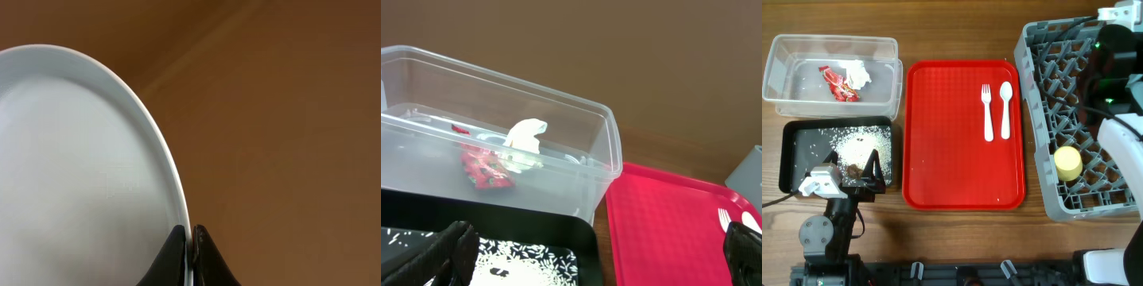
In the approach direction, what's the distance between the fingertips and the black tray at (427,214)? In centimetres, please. about 11.8 cm
